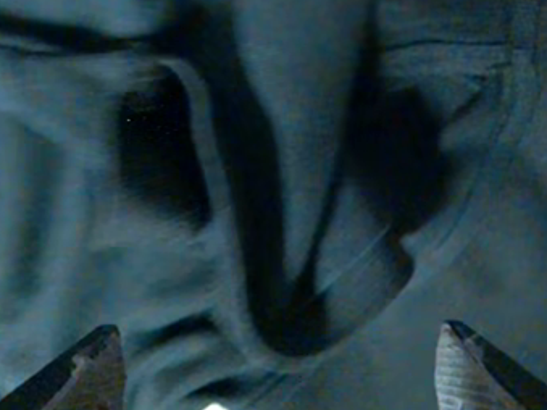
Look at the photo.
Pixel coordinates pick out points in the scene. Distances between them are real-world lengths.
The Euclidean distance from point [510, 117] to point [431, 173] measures 2.8 centimetres.
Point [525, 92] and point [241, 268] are 10.2 centimetres apart.
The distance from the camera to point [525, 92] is 14.7 centimetres.
